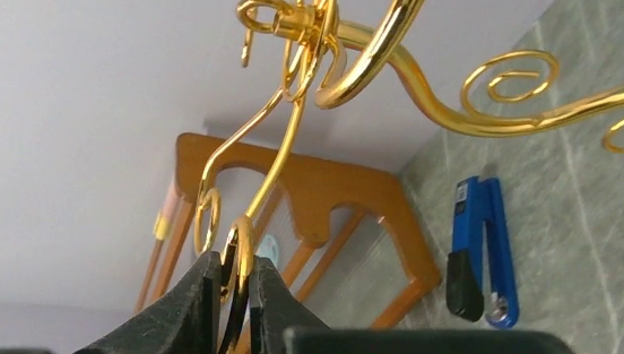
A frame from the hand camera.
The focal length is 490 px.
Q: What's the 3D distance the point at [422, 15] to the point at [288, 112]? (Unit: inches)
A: 7.1 inches.
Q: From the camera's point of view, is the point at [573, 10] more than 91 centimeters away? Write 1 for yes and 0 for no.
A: 0
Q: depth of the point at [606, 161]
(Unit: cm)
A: 43.3 centimeters.
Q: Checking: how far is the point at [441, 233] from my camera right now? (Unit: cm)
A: 59.6 centimeters.
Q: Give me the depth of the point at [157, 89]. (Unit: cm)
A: 54.5 centimeters.
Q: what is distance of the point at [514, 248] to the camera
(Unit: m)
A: 0.498 meters.
